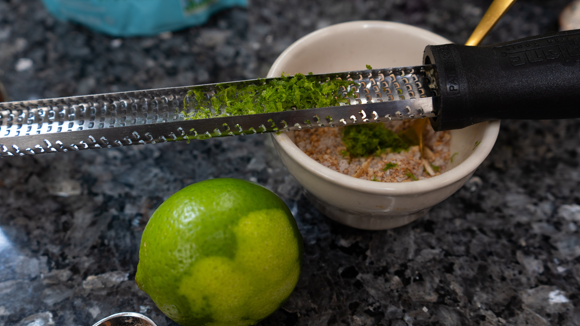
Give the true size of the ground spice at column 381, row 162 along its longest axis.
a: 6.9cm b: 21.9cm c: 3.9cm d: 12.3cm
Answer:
a
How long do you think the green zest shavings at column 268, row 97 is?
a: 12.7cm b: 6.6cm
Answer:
b
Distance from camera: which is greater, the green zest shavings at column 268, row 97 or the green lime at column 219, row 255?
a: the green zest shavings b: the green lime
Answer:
a
